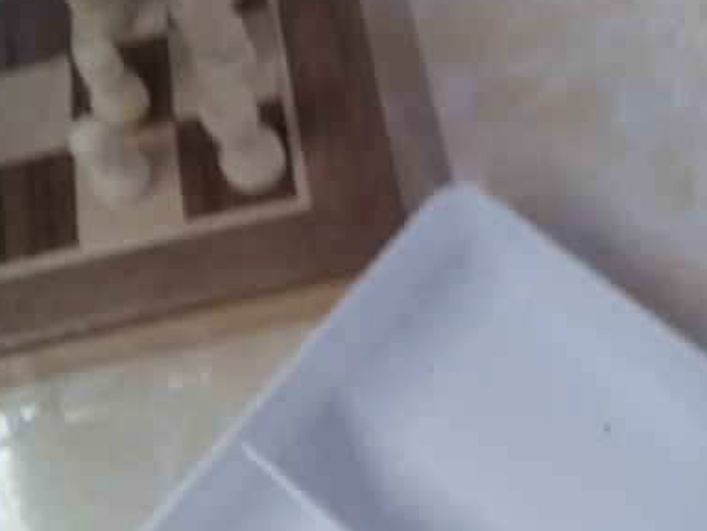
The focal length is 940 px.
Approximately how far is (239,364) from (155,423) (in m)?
0.028

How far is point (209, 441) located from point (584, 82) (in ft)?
0.486

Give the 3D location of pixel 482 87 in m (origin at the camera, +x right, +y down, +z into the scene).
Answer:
(0.038, -0.053, 0.274)

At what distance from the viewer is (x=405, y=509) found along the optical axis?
23.2 centimetres

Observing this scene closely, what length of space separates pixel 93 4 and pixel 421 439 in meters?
0.148

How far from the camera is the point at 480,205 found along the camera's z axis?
0.733ft

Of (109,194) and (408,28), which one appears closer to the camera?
(109,194)

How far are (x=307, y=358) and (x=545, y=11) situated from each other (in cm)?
13.8

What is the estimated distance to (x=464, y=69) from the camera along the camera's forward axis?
277 millimetres

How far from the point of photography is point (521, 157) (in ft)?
0.867

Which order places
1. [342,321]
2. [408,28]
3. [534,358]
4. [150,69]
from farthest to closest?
1. [408,28]
2. [150,69]
3. [534,358]
4. [342,321]

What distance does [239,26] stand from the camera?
242 mm

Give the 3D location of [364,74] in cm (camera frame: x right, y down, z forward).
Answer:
(0.3, -5.2, 25.2)

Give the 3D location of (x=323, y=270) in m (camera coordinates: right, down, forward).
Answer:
(-0.007, 0.001, 0.234)

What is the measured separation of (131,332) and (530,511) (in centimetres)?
11.1

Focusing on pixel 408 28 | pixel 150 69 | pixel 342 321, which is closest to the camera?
pixel 342 321

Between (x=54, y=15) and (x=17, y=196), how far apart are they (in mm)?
60

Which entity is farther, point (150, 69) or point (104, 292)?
point (150, 69)

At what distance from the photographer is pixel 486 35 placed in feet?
0.919

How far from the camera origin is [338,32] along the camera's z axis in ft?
0.847

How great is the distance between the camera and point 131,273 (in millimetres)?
240

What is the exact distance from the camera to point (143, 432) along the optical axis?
252 millimetres

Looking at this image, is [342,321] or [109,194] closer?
[342,321]
